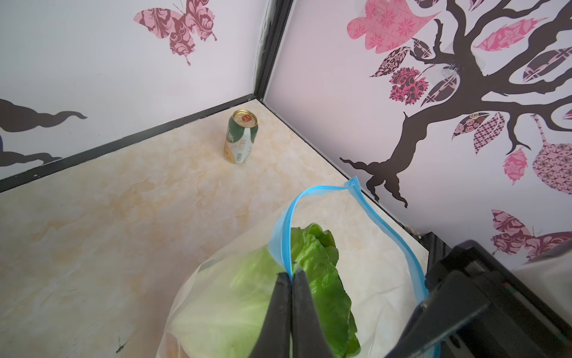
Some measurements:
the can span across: 62 millimetres
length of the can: 120 millimetres
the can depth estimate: 426 millimetres
